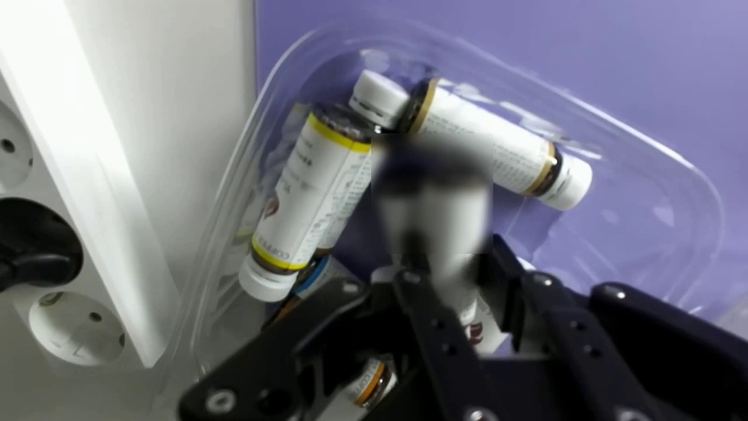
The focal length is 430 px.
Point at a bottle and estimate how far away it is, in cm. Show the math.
Location: (536, 171)
Opposite edges: (411, 99), (584, 195)
Size in the image = √((584 − 411)² + (195 − 99)²) = 198 px
Physical size ≈ 7.9 cm
Depth = focal length × physical size / size in the image = 430 × 7.9 / 198 = 17.2 cm
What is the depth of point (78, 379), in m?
0.253
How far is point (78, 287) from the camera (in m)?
0.176
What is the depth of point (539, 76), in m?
0.173
